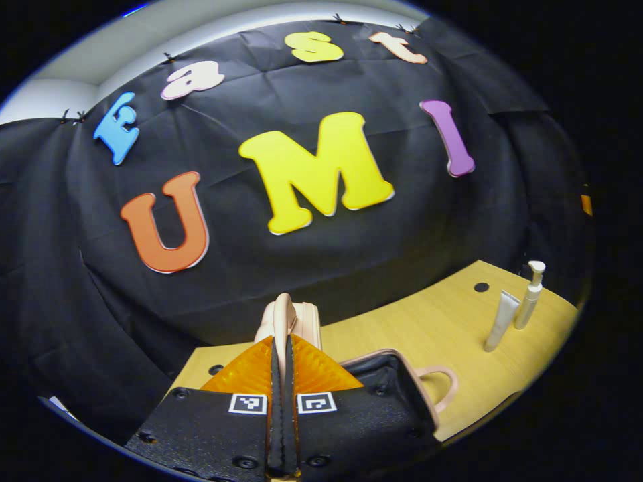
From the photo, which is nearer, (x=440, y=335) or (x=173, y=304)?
(x=440, y=335)

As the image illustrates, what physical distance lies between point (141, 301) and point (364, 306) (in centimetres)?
71.1

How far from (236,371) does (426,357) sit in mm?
442

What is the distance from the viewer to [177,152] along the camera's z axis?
1.461 ft

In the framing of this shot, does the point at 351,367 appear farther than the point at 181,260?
No

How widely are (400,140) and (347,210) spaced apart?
0.282 meters

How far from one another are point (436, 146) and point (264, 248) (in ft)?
1.996

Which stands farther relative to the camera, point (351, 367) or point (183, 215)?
point (183, 215)

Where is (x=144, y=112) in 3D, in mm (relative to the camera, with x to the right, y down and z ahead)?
(-561, -512, 389)

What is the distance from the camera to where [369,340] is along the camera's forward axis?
1.547 ft

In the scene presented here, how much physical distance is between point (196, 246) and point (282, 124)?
0.430 m

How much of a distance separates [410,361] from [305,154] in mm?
593

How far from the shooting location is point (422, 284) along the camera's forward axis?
0.622 metres

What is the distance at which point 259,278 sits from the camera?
530 millimetres

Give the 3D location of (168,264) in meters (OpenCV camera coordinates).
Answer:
(-0.425, 0.077, 0.480)

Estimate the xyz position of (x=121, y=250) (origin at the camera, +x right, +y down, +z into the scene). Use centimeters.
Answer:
(-60.9, 3.1, 43.8)

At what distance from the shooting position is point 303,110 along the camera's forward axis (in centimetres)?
46.2

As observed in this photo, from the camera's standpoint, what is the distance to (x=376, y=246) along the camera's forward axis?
1.835ft

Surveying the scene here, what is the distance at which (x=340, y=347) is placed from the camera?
0.472 metres

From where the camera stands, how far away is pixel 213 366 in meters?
0.437

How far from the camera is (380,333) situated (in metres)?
0.484
